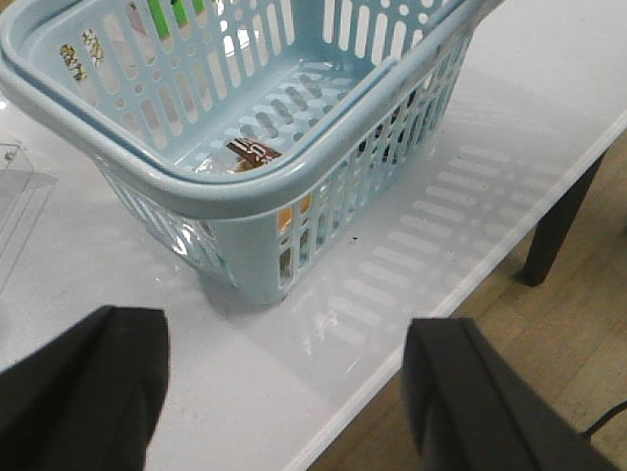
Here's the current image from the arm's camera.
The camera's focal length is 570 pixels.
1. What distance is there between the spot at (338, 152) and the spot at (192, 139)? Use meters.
Between the spot at (338, 152) and the spot at (192, 139), the distance is 0.259 m.
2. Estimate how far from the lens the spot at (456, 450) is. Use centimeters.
Seen from the camera, the spot at (456, 450) lies at a depth of 8.2 cm.
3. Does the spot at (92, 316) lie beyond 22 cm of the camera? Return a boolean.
false
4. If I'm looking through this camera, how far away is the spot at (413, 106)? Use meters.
The spot at (413, 106) sits 0.408 m from the camera.
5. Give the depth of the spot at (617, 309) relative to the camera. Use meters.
In camera coordinates, the spot at (617, 309) has a depth of 1.268 m.
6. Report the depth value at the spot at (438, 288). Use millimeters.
The z-distance from the camera to the spot at (438, 288) is 437 mm.
